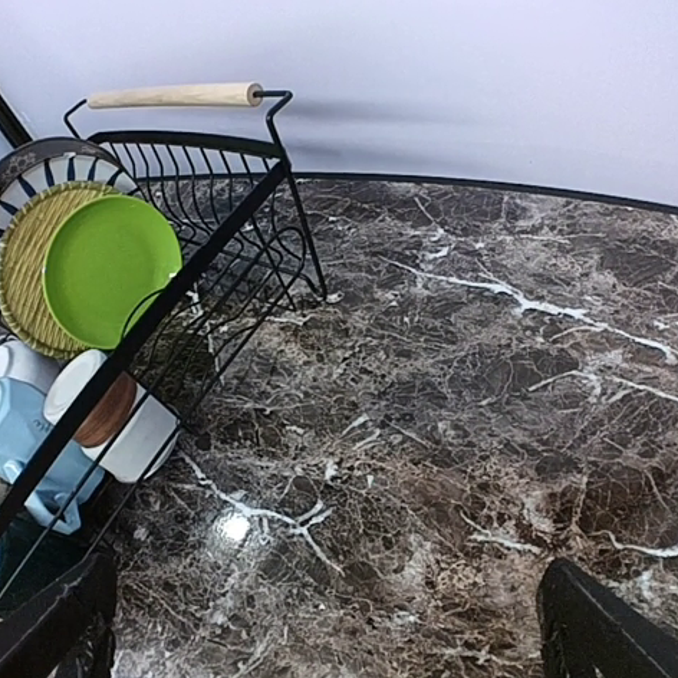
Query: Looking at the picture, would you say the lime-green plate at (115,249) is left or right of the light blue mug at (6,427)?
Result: right
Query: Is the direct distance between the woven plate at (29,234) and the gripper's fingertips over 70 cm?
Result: no
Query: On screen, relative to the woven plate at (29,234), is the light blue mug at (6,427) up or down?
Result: down
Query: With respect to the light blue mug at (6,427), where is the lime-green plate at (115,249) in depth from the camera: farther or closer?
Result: farther
